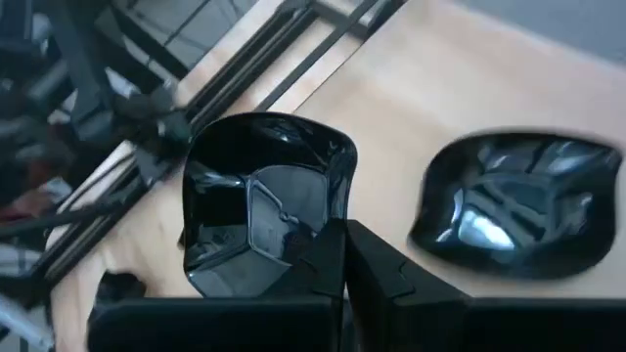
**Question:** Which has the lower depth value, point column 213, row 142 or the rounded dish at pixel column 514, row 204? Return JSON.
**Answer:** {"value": "point column 213, row 142"}

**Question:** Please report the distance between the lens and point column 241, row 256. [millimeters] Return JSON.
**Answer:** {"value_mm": 126}

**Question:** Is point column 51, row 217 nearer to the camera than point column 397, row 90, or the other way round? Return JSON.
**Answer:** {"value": "point column 397, row 90"}

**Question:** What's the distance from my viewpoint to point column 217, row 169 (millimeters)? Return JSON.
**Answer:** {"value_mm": 127}

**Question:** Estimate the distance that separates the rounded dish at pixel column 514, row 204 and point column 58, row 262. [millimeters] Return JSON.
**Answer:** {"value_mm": 755}

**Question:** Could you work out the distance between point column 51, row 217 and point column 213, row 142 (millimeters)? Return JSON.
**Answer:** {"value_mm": 590}

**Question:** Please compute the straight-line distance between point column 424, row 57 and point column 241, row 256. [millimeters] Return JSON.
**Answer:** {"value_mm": 225}

